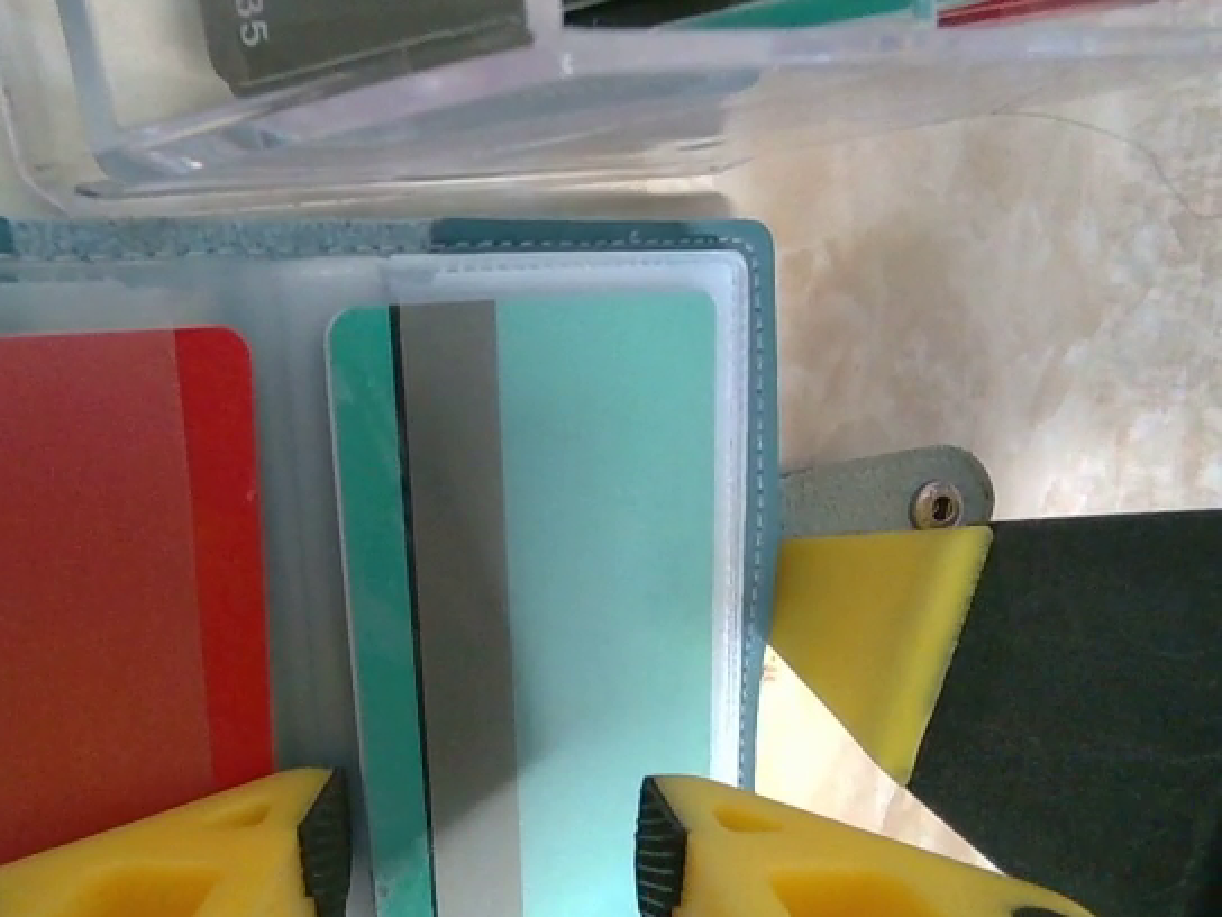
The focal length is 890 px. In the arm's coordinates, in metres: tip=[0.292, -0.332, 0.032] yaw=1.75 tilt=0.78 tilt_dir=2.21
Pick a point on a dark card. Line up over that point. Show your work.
Dark card: pixel (369, 1)
Spot straight below the gripper: (473, 802)
Gap right in the picture ≈ -0.020 m
Gap up in the picture ≈ 0.074 m
Picture right, in the arm's axes = (cos(yaw), sin(yaw)) = (cos(1.75), sin(1.75)) = (-0.178, 0.984)
Picture up, in the arm's axes = (-sin(yaw), cos(yaw)) = (-0.984, -0.178)
Move = gap right · picture right + gap up · picture up = -0.020 · (-0.178, 0.984) + 0.074 · (-0.984, -0.178) = (-0.069, -0.033) m
Target = tip + move = (0.292, -0.332) + (-0.069, -0.033) = (0.223, -0.365) m
Distance to move = √((-0.069)² + (-0.033)²) = 0.076 m
Lined up before the move (within 0.02 m)? 0.076 ≥ 0.02, so no
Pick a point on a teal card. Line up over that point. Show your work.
Teal card: pixel (560, 621)
Spot straight below the gripper: (473, 802)
Gap right in the picture ≈ 0.012 m
Gap up in the picture ≈ 0.018 m
Picture right, in the arm's axes = (cos(yaw), sin(yaw)) = (cos(1.75), sin(1.75)) = (-0.178, 0.984)
Picture up, in the arm's axes = (-sin(yaw), cos(yaw)) = (-0.984, -0.178)
Move = gap right · picture right + gap up · picture up = 0.012 · (-0.178, 0.984) + 0.018 · (-0.984, -0.178) = (-0.020, 0.009) m
Target = tip + move = (0.292, -0.332) + (-0.020, 0.009) = (0.272, -0.323) m
Distance to move = √((-0.020)² + 0.009²) = 0.022 m
Lined up before the move (within 0.02 m)? 0.022 ≥ 0.02, so no
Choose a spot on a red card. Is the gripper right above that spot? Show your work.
Red card: pixel (12, 621)
Spot straight below the gripper: (473, 802)
Gap right in the picture ≈ -0.043 m
Gap up in the picture ≈ 0.027 m
Picture right, in the arm's axes = (cos(yaw), sin(yaw)) = (cos(1.75), sin(1.75)) = (-0.178, 0.984)
Picture up, in the arm's axes = (-sin(yaw), cos(yaw)) = (-0.984, -0.178)
Move = gap right · picture right + gap up · picture up = -0.043 · (-0.178, 0.984) + 0.027 · (-0.984, -0.178) = (-0.019, -0.047) m
Target = tip + move = (0.292, -0.332) + (-0.019, -0.047) = (0.273, -0.379) m
Distance to move = √((-0.019)² + (-0.047)²) = 0.051 m
Lined up (within 0.02 m)? 0.051 ≥ 0.02, so no
